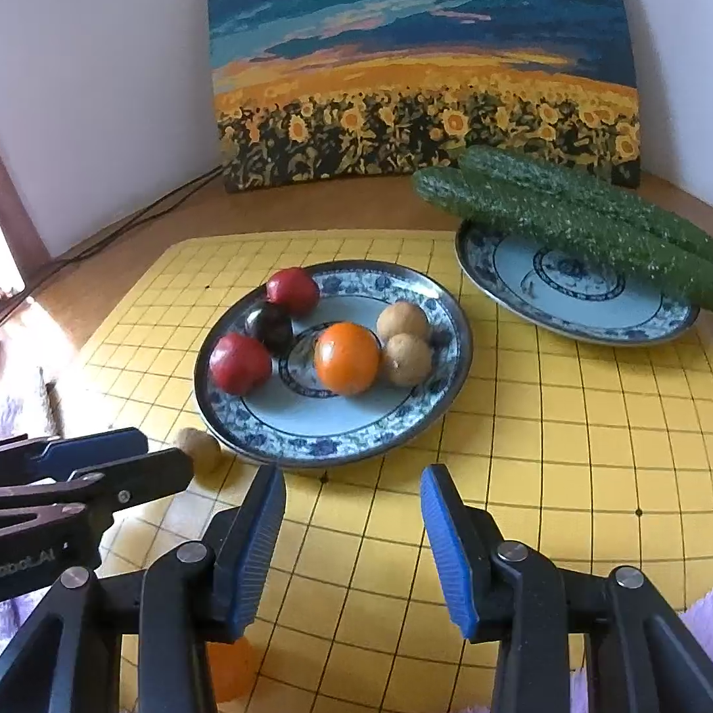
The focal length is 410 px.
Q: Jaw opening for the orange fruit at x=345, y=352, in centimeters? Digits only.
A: 3.0
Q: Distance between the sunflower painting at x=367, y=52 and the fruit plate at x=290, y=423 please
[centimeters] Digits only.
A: 39.5
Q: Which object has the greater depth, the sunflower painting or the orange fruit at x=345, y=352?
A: sunflower painting
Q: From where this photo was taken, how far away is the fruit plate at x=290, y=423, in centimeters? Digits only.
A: 19.2
